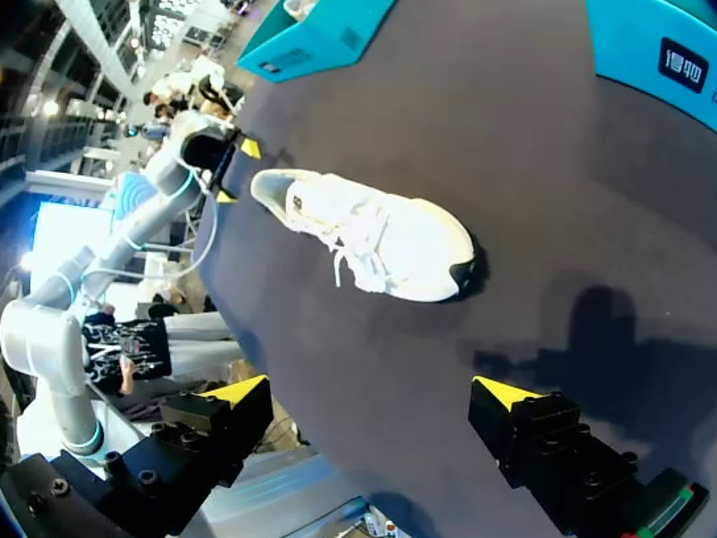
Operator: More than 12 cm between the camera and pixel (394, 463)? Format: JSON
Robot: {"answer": true}
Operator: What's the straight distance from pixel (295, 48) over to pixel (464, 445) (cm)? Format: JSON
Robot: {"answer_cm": 69.0}
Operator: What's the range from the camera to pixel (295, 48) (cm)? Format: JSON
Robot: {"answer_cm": 40.7}
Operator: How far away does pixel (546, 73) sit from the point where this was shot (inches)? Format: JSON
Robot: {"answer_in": 8.1}
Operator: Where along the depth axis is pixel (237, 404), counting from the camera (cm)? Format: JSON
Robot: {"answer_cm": 7.3}
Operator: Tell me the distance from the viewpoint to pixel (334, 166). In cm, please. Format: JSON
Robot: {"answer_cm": 41.9}
